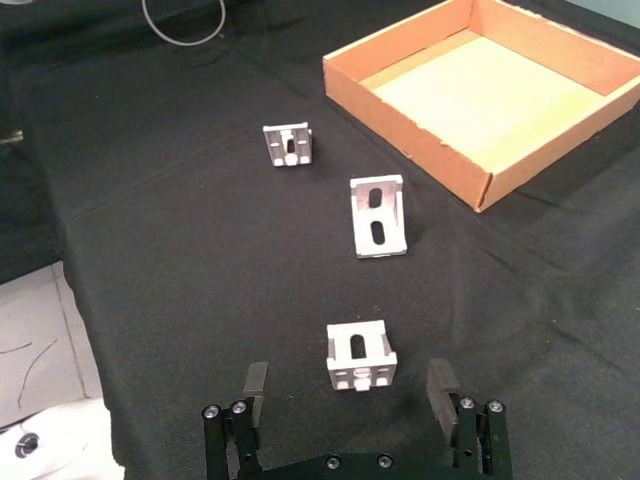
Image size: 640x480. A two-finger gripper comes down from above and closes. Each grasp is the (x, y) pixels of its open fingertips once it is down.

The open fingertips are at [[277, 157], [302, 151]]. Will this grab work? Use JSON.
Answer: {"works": false, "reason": "too_narrow"}

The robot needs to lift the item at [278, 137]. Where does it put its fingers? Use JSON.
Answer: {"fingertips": [[257, 167], [323, 145]]}

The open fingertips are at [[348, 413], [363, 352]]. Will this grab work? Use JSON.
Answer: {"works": true}

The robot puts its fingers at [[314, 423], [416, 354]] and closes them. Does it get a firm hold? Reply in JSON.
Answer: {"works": false, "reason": "blocked"}

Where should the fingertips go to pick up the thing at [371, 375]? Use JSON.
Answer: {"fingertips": [[316, 386], [405, 370]]}

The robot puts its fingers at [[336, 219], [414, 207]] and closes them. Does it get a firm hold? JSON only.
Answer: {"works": true}

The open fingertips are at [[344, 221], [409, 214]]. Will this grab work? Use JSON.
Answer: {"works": true}

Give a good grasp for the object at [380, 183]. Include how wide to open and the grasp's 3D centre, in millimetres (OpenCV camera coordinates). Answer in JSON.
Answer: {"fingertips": [[331, 223], [422, 208]], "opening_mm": 68, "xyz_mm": [42, -18, 288]}

